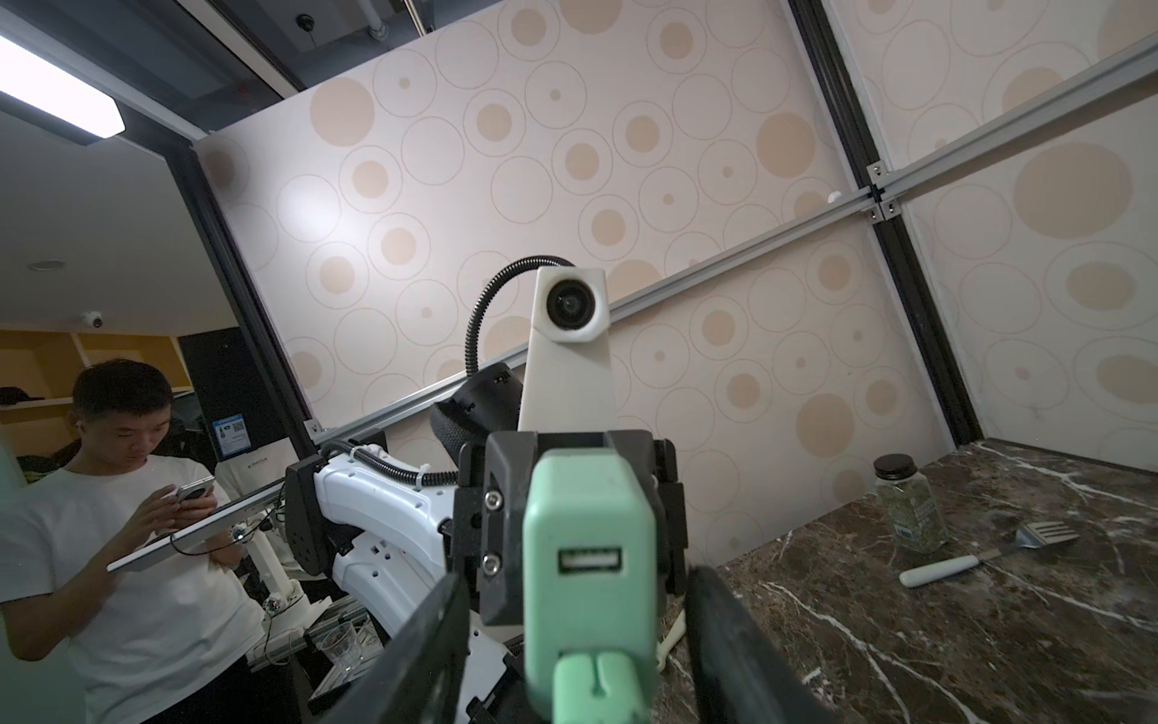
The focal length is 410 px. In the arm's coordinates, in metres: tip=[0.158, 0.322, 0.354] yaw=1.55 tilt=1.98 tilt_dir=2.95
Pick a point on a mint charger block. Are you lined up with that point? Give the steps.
Mint charger block: at (588, 501)
Spot straight below the gripper: (573, 589)
Offset right in the image ≈ 0.011 m
Offset up in the image ≈ -0.015 m, after correcting for the viewing angle (in raw pixels, the point is above the landing spot)
Image right, in the arm's axes = (cos(yaw), sin(yaw)) = (cos(1.55), sin(1.55)) = (0.021, 1.000)
Image up, in the arm's axes = (-sin(yaw), cos(yaw)) = (-1.000, 0.021)
Move = offset right · image right + offset up · image up = 0.011 · (0.021, 1.000) + (-0.015) · (-1.000, 0.021) = (0.015, 0.011) m
New position = tip + move = (0.158, 0.322) + (0.015, 0.011) = (0.173, 0.333) m
Distance to move = √(0.015² + 0.011²) = 0.019 m
Lined up (within 0.02 m)? 0.019 < 0.02, so yes
